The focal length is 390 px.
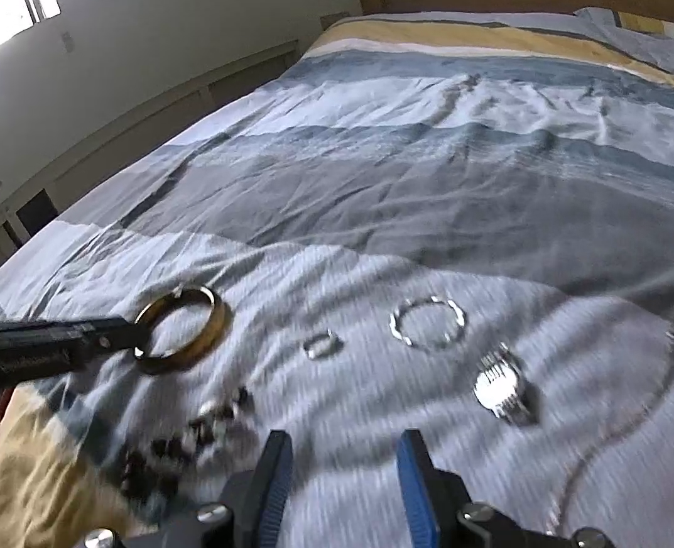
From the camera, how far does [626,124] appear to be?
0.39 metres

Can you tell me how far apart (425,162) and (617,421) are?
0.936 ft

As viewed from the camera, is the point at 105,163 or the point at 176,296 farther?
the point at 105,163

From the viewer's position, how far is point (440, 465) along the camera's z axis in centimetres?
13.7

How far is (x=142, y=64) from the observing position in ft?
3.88

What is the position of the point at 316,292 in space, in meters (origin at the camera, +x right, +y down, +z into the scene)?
(-0.012, 0.011, 0.239)

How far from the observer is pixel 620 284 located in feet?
0.61

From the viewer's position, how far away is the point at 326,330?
0.21 m

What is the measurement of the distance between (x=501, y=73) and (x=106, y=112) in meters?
1.25

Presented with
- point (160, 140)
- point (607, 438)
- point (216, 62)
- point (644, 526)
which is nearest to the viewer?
point (644, 526)

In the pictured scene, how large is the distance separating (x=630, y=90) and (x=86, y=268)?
37.80 inches

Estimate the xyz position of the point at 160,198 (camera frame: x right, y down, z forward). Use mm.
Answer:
(-234, -108, 473)

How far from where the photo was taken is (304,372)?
193 millimetres

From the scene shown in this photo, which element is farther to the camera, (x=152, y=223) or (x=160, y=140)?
(x=160, y=140)

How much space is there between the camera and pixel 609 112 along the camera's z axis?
431 mm

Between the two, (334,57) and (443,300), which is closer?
(443,300)

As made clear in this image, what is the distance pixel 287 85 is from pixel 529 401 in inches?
38.32

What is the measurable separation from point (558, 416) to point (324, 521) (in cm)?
11.1

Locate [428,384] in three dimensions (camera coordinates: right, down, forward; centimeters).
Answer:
(4.3, 5.1, 17.1)

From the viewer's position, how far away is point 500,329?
18.4 cm

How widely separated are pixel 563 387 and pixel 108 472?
0.24 meters

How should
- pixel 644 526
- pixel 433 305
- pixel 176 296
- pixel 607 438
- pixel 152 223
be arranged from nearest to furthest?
1. pixel 644 526
2. pixel 607 438
3. pixel 433 305
4. pixel 176 296
5. pixel 152 223

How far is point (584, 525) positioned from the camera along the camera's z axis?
0.328 feet
